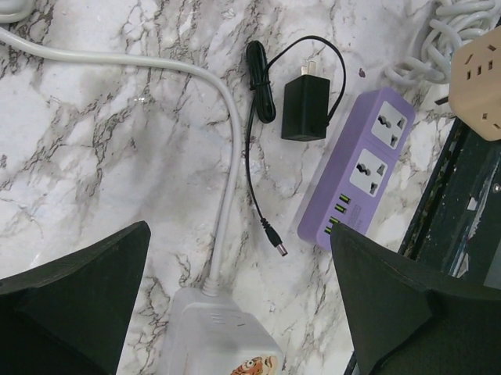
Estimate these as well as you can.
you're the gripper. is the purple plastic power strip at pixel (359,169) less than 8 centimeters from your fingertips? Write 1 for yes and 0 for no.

0

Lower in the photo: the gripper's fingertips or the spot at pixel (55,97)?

the gripper's fingertips

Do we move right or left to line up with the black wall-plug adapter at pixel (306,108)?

right

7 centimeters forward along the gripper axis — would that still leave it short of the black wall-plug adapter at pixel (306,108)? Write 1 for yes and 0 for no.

1

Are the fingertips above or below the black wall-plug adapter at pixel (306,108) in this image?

below

